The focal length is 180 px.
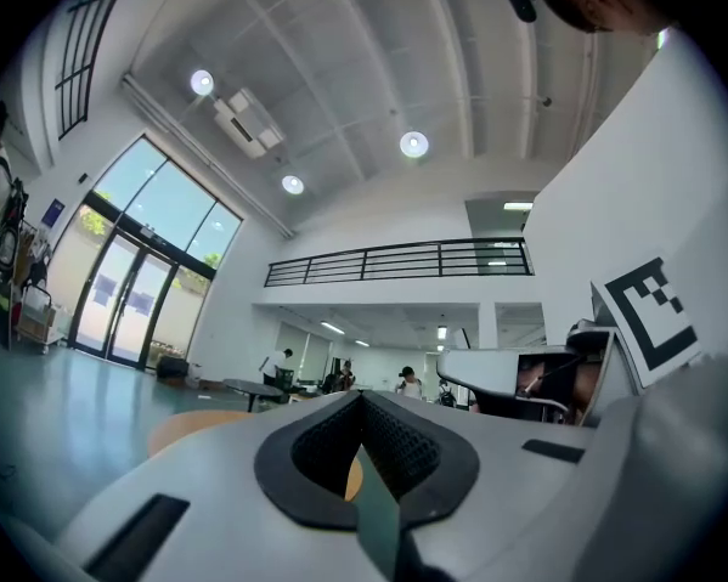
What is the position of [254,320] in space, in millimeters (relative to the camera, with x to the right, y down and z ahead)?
(-2959, 760, 4475)

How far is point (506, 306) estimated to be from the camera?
92.40 inches

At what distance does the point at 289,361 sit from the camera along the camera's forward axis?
5588 millimetres

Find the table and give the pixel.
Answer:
[197,425]

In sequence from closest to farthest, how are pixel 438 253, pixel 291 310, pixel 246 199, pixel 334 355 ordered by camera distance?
pixel 438 253 < pixel 246 199 < pixel 291 310 < pixel 334 355

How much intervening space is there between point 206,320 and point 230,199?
3.030 meters

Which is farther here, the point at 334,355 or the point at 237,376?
the point at 334,355

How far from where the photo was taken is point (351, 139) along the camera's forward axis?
3.742m

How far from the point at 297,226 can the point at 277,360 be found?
3.997m

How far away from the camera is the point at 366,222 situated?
425.4 centimetres

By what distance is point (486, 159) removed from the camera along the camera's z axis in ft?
11.357

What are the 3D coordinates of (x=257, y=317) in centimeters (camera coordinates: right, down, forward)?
(-292.6, 70.3, 455.2)

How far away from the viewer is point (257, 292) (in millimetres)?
4552

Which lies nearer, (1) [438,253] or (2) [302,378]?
(1) [438,253]

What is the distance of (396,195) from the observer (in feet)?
13.490

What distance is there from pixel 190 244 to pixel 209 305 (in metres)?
1.481

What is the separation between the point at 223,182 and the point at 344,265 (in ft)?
12.371

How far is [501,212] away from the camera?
13.635 feet
